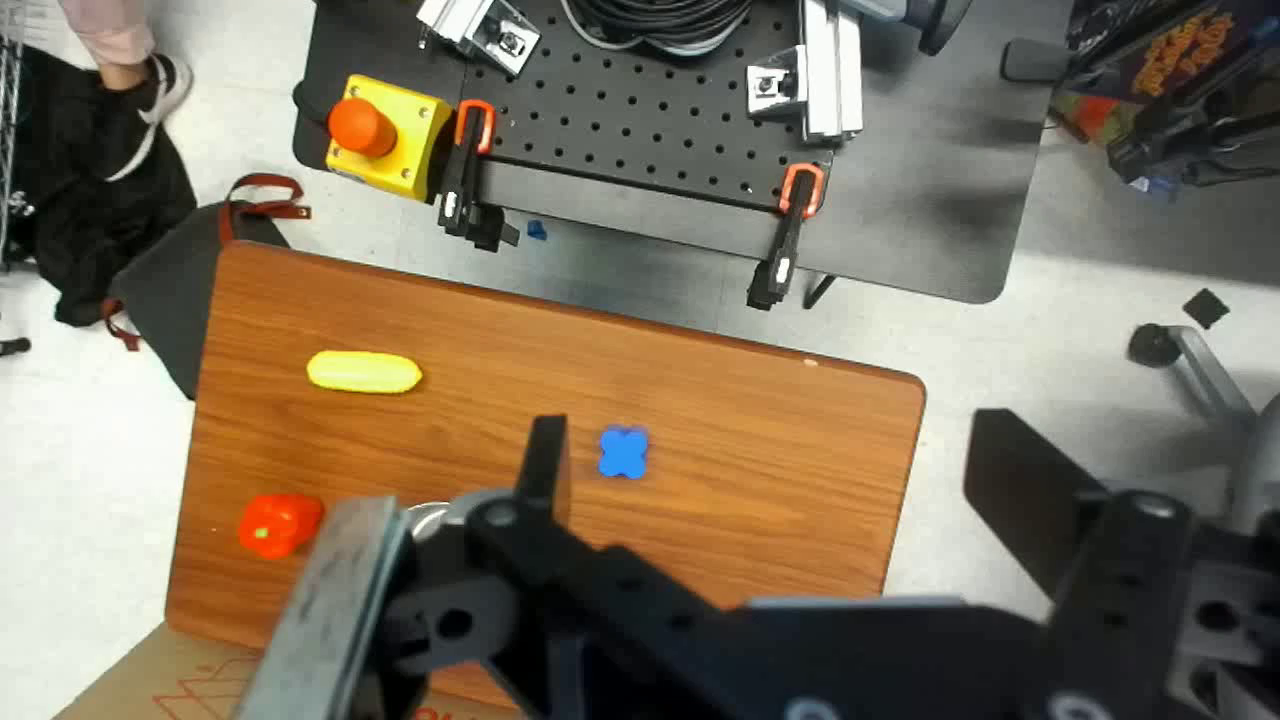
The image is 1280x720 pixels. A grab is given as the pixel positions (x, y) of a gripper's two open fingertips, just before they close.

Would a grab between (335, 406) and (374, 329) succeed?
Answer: Yes

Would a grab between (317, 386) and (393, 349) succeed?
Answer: No

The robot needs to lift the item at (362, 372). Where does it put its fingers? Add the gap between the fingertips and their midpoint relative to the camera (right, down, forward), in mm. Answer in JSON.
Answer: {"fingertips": [[371, 401], [372, 339]], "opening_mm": 51, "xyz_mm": [-223, 7, 608]}

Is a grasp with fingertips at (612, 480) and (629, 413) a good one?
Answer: Yes

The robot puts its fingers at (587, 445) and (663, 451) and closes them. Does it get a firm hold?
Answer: Yes

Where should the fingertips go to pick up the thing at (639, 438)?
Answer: [[592, 448], [658, 449]]

